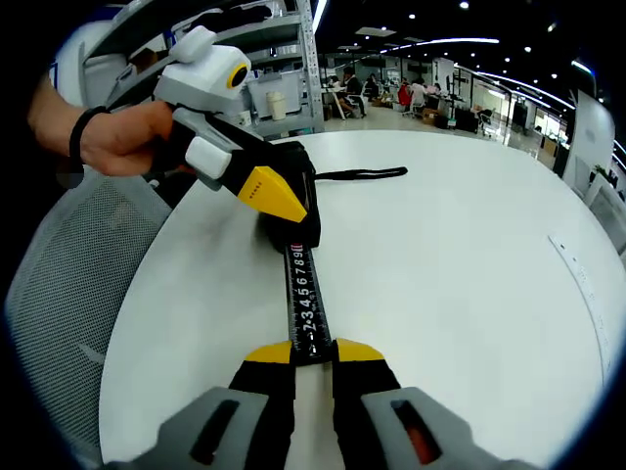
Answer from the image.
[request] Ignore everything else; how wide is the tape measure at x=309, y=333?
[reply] 2.3 cm
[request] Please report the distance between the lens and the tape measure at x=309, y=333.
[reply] 11.6 cm
